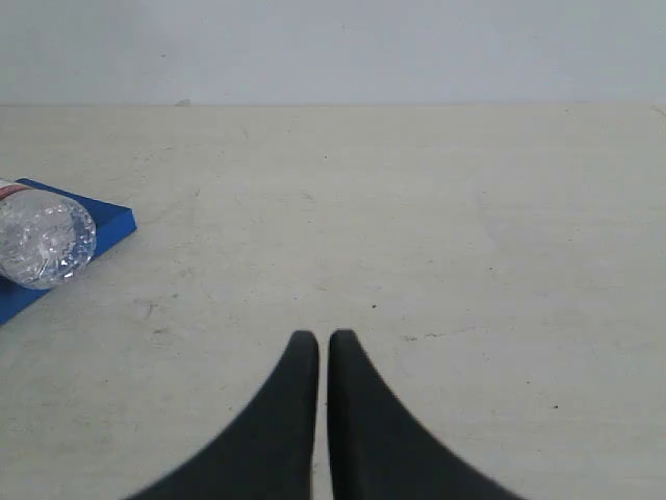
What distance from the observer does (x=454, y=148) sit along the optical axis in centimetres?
55.6

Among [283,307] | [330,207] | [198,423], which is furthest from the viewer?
[330,207]

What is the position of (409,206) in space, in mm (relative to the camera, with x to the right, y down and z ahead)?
(71, -20, 465)

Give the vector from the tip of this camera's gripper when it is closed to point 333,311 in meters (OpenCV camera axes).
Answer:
(0.002, 0.026, 0.239)

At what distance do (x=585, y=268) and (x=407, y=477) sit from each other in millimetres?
374

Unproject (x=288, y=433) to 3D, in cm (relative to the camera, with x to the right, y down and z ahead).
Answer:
(-0.6, 3.0, 7.5)

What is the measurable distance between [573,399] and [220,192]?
1.121ft

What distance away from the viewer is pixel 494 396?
0.30 m

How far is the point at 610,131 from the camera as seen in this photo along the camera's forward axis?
580mm

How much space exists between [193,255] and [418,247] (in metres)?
0.18

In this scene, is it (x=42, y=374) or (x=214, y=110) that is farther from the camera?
(x=214, y=110)

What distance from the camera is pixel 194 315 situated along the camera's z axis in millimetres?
361

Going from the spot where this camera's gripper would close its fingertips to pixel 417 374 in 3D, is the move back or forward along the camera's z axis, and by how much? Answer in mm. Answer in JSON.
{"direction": "forward", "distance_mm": 194}

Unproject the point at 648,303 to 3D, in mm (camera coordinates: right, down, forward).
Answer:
(220, 52, 359)

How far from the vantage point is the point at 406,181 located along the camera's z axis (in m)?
0.50

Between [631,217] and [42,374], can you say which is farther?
[631,217]

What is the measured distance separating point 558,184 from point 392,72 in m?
0.25

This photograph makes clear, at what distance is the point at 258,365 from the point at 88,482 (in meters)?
0.11

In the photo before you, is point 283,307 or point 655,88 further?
point 655,88

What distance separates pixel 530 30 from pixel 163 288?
1.607 ft

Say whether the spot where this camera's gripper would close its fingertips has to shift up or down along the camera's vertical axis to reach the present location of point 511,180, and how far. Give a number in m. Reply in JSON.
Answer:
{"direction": "up", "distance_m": 0.078}

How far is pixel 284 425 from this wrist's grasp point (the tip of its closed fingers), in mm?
43

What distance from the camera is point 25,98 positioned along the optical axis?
0.67 meters

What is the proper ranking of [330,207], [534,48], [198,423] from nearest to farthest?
[198,423] → [330,207] → [534,48]

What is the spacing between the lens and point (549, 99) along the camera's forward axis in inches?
25.27

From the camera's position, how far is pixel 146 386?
313 mm

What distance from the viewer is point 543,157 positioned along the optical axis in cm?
53.4
